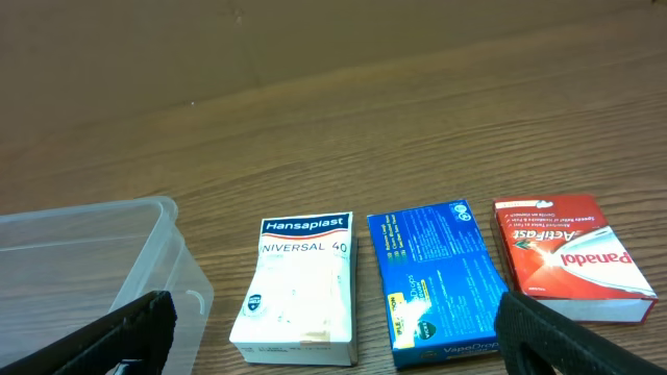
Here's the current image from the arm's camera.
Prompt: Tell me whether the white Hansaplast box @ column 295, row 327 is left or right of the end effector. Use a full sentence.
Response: The white Hansaplast box @ column 295, row 327 is positioned to the gripper's left.

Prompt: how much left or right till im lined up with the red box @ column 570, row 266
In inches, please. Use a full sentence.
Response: The off-center distance of the red box @ column 570, row 266 from the gripper centerline is 6.0in to the right.

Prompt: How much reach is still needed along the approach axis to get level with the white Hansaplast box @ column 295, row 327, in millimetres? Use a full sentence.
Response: Moving straight along its axis, the tool tip reaches the level of the white Hansaplast box @ column 295, row 327 after 82mm.

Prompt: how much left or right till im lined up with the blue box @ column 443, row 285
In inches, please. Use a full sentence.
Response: The lateral shift required before the jaws line up with the blue box @ column 443, row 285 is 2.8in to the right.

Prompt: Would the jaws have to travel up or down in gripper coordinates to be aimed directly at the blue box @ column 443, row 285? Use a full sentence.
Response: In the gripper's frame, pointing straight at the blue box @ column 443, row 285 requires the gripper to move down.

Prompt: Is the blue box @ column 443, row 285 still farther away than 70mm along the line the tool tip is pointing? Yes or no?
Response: Yes

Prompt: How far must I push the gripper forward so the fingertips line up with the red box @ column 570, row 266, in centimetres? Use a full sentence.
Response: Looking down the gripper's axis, the fingertips are behind the red box @ column 570, row 266 by 10.2cm.

